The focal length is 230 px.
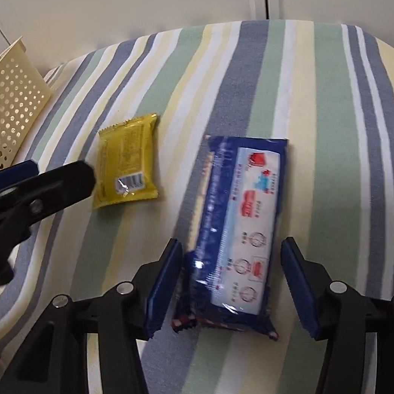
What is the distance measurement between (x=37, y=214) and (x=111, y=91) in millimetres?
189

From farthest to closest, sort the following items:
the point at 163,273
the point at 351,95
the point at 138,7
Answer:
the point at 138,7 → the point at 351,95 → the point at 163,273

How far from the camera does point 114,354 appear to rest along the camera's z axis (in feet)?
0.169

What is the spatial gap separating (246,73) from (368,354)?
8.93 inches

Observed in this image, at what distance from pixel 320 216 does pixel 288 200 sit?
22mm

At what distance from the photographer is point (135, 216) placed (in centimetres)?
15.5

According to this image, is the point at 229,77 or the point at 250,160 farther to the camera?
the point at 229,77

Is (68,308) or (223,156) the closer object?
(68,308)

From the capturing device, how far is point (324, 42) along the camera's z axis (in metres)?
0.170

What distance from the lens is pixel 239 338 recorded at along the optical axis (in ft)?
0.358

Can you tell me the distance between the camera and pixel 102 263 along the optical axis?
5.85 inches

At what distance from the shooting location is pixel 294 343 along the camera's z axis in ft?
0.326

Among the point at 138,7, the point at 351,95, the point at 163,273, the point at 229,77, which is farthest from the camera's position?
the point at 138,7

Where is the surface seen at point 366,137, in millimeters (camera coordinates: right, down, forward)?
(121, -42, 130)

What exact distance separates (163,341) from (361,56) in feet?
0.965

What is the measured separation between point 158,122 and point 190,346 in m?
0.163

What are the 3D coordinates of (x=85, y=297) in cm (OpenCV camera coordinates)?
(-8.2, 7.2, 14.3)

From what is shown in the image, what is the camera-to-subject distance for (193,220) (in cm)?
14.3

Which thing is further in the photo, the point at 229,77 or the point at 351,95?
the point at 229,77

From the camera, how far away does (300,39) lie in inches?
7.02

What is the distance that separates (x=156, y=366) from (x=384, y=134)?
0.224m

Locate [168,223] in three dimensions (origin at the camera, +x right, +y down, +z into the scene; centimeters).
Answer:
(-1.8, 1.7, 14.6)

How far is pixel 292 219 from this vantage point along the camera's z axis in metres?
0.127
